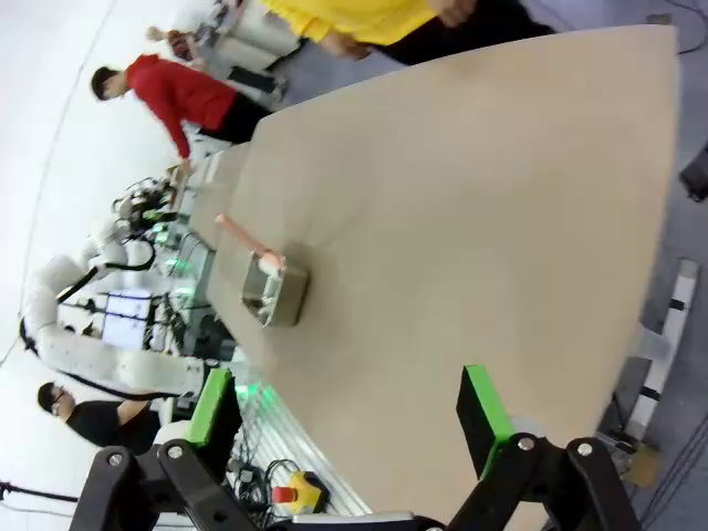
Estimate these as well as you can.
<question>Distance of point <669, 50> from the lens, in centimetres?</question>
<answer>I'd say 24.6 cm.</answer>
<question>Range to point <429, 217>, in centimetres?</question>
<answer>Roughly 48.0 cm from the viewpoint.</answer>
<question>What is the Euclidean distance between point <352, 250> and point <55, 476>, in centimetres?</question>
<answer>About 458.5 cm apart.</answer>
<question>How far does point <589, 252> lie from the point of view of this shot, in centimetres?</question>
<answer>I'd say 30.5 cm.</answer>
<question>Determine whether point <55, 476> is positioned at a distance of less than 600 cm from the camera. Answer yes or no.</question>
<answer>yes</answer>
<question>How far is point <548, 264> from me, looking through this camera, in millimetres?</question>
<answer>Somewhere near 338 mm.</answer>
